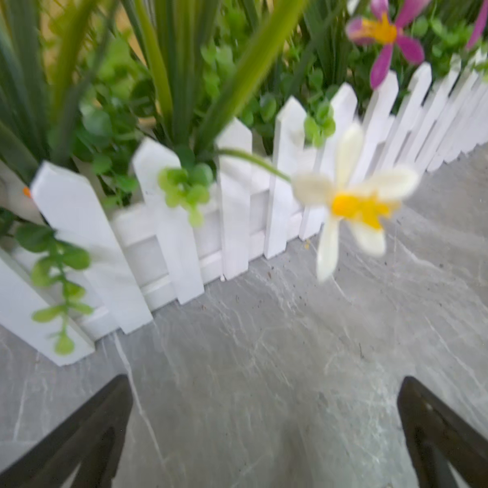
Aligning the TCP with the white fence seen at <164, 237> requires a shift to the left.
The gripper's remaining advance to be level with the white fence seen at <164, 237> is 0.067 metres.
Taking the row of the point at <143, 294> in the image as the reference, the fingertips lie below it.
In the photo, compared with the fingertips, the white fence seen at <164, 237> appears higher.
